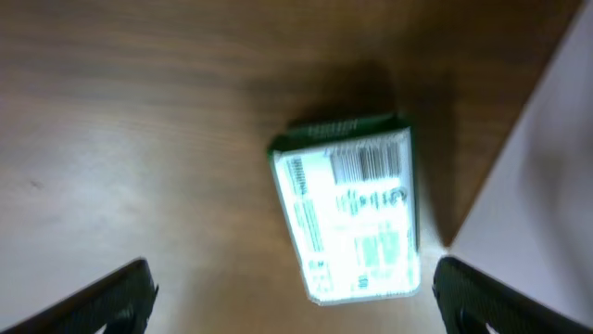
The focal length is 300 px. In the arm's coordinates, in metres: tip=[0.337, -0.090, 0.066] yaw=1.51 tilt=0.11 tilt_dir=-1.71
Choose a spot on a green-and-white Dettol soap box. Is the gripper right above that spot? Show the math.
Green-and-white Dettol soap box: pixel (343, 161)
Where the gripper would land: (307, 198)
Offset right in the image ≈ 0.015 m
Offset up in the image ≈ 0.019 m
Image right, in the arm's axes = (cos(yaw), sin(yaw)) = (cos(1.51), sin(1.51)) = (0.061, 0.998)
Image up, in the arm's axes = (-sin(yaw), cos(yaw)) = (-0.998, 0.061)
Move = offset right * image right + offset up * image up = 0.015 * (0.061, 0.998) + 0.019 * (-0.998, 0.061) = (-0.018, 0.016) m
Goal = tip + move = (0.337, -0.090) + (-0.018, 0.016) = (0.319, -0.074) m
Distance to move = sqrt((-0.018)^2 + 0.016^2) = 0.024 m
Lined up (within 0.02 m)? 0.024 >= 0.02, so no
